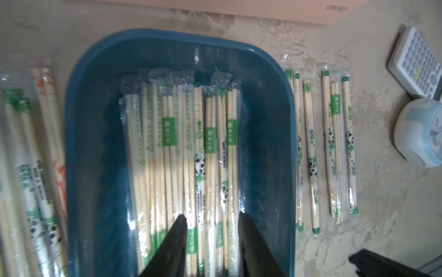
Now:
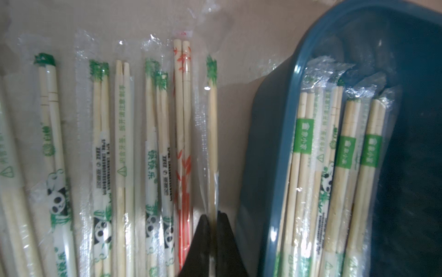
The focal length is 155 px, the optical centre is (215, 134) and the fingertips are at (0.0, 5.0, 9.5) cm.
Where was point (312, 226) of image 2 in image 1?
[192, 202]
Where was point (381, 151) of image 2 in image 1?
[237, 131]
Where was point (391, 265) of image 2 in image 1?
[259, 220]
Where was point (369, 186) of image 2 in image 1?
[234, 161]
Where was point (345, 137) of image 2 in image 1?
[208, 128]
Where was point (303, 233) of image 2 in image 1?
[179, 210]
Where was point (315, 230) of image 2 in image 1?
[195, 206]
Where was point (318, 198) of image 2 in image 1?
[194, 179]
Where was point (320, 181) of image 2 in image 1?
[193, 165]
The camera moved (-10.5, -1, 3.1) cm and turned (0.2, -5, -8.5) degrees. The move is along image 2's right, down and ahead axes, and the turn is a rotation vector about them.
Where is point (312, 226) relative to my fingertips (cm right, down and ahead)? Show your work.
Same point in image 1: (192, 202)
Lens distortion: small
With the camera's turn undone = (192, 202) rotated by (-0.2, 5, 8.5) degrees = (196, 199)
Parallax in x = 196 - 312 = -116 px
Pixels from centre = 196 - 215 = -19 px
Depth = (focal length × move right - pixels from centre × move ahead) / parallax = (155 × (-10.5) - (-19) × 3.1) / (-116) = (-1627.5 - (-58.9)) / (-116) = -1568.6 / (-116) = 13.5 cm
Right of the camera ≈ 8.6 cm
Down from the camera ≈ 7.5 cm
From the fingertips = (right, down, depth) - fingertips = (8.6, 7.5, 13.5) - (0.0, 5.0, 9.5) = (8.6, 2.5, 4.0) cm
If I closed now, would that point be between the fingertips? no
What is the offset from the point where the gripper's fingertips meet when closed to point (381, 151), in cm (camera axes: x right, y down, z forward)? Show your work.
Same point in image 1: (237, 131)
Lens distortion: small
With the camera's turn undone = (237, 131) rotated by (-0.2, 5, 8.5) degrees = (251, 136)
Parallax in x = 251 - 381 = -130 px
Pixels from centre = 251 - 215 = 36 px
Depth = (focal length × move right - pixels from centre × move ahead) / parallax = (155 × (-10.5) - 36 × 3.1) / (-130) = (-1627.5 - 111.6) / (-130) = -1739.1 / (-130) = 13.4 cm
Right of the camera ≈ 14.4 cm
Down from the camera ≈ 1.3 cm
From the fingertips = (right, down, depth) - fingertips = (14.4, 1.3, 13.4) - (0.0, 5.0, 9.5) = (14.4, -3.7, 3.9) cm
If I closed now, would that point be between the fingertips? no
